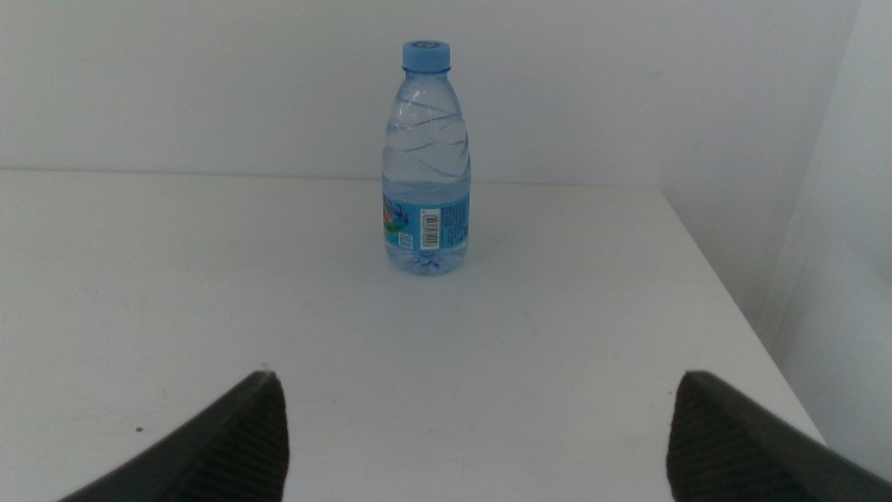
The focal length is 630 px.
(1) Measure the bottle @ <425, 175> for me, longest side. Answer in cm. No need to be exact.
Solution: around 17 centimetres
